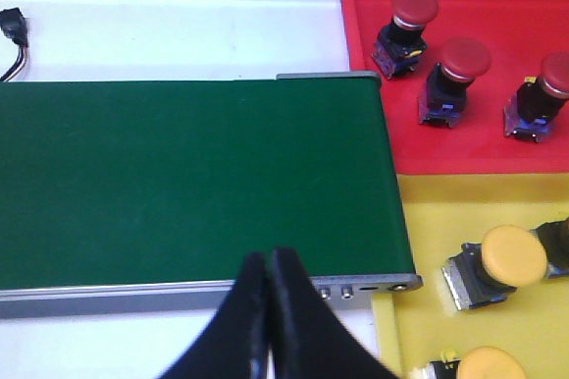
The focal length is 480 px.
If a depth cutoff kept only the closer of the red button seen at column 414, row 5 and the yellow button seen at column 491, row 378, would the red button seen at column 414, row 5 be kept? no
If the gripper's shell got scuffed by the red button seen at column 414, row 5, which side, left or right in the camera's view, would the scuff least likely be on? left
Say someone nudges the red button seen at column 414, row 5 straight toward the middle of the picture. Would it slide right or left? left
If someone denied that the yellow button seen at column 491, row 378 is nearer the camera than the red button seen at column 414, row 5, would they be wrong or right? wrong
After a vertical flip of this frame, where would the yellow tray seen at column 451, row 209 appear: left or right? right
